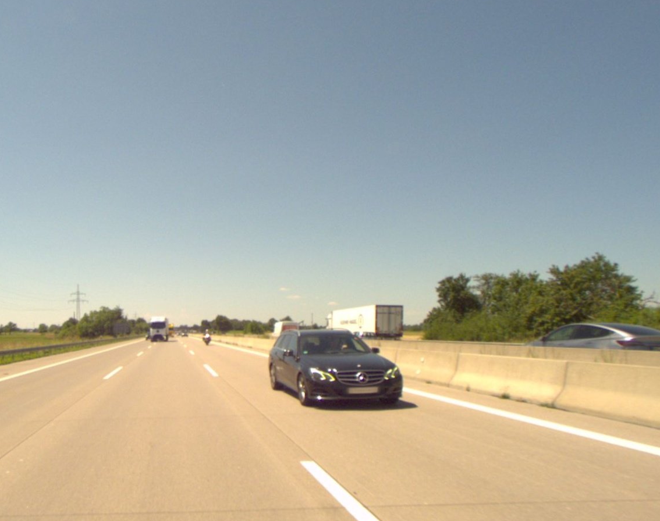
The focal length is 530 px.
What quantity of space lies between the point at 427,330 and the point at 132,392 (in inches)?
2226

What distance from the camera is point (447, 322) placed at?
6379cm

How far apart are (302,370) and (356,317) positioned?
4551 cm

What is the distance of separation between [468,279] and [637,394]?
205 feet

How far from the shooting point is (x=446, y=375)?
14359mm

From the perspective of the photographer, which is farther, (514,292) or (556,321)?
(514,292)

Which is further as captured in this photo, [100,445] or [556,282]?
[556,282]

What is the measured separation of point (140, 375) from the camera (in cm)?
1780

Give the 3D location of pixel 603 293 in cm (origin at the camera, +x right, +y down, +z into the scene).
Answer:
(2454, 381, 6135)

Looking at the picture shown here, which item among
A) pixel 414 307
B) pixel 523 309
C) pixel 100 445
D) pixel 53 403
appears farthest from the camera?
pixel 523 309

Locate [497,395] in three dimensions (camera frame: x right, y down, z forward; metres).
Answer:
(3.19, 2.82, 12.07)

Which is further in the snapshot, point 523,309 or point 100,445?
point 523,309

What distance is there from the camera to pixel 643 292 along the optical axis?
4916 centimetres

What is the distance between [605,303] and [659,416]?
45114 millimetres

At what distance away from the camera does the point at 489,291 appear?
223ft

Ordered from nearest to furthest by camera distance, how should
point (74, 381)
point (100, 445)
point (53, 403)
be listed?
point (100, 445) < point (53, 403) < point (74, 381)

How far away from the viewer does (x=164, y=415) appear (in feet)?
31.4

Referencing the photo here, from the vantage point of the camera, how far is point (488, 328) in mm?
58696

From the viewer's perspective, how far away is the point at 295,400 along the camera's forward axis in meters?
11.9

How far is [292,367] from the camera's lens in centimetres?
1321

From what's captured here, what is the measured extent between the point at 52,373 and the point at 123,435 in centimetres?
1405

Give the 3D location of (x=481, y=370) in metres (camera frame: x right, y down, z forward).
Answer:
(3.09, 2.49, 13.00)

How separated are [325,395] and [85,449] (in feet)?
22.8
